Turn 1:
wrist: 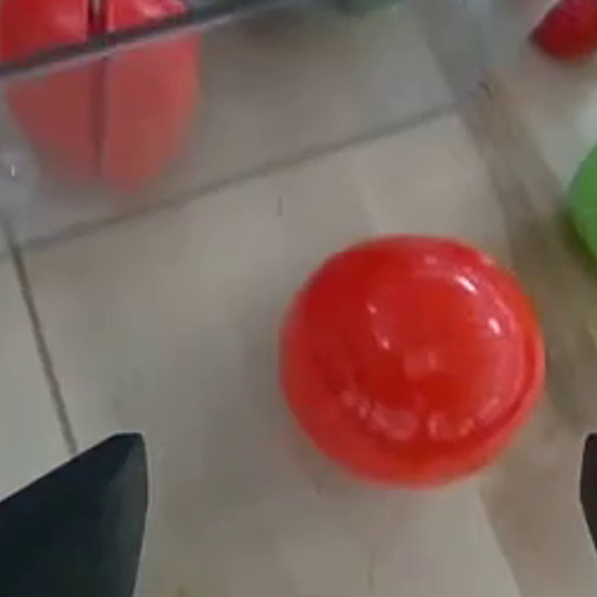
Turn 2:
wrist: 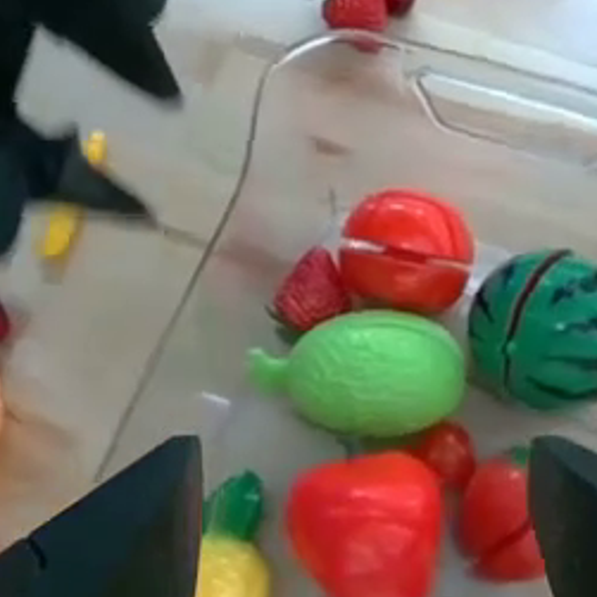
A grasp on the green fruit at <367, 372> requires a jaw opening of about 5 cm.
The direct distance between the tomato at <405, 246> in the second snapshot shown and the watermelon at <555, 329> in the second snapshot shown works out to 7 cm.
